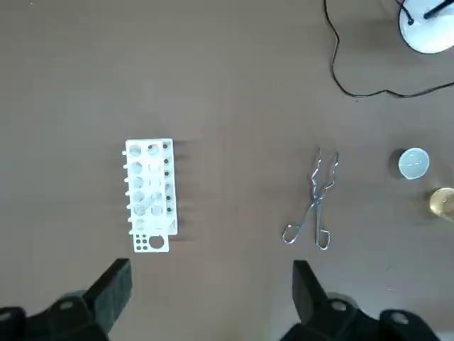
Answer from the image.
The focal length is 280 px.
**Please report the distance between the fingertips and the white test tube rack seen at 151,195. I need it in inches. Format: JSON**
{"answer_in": 15.9}

